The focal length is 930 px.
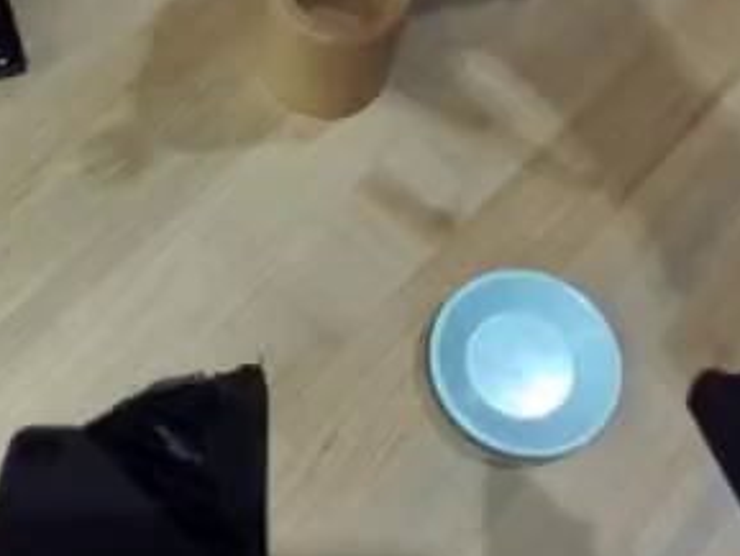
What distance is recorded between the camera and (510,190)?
1.408ft

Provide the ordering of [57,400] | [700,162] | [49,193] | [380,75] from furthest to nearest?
[700,162], [380,75], [49,193], [57,400]

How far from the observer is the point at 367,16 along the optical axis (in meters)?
0.418

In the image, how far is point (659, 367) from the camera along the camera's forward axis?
0.409m

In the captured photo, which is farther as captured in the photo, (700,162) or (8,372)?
(700,162)

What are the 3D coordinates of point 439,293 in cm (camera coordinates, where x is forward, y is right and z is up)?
(40.4, 2.9, -0.7)

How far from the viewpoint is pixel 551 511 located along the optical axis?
0.376 metres

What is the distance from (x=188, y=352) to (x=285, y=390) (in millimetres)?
43

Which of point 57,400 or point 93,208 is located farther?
point 93,208

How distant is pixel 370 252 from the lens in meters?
0.405

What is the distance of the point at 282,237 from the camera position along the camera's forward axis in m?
0.400

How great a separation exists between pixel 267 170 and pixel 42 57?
0.377 ft

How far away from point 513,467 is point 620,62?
207mm

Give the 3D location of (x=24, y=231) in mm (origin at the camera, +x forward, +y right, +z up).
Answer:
(380, -145, 20)

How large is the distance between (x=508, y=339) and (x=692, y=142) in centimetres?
13.9

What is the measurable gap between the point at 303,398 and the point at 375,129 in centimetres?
13.1

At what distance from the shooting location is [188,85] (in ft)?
1.379

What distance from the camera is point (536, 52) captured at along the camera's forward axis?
46.0 centimetres

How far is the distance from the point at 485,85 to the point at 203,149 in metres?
0.136

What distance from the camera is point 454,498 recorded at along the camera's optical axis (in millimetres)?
371

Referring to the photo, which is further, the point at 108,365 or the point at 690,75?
the point at 690,75

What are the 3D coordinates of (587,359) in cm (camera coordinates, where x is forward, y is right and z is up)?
(39.7, 8.9, -3.4)

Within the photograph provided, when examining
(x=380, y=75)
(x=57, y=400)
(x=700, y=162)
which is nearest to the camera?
(x=57, y=400)
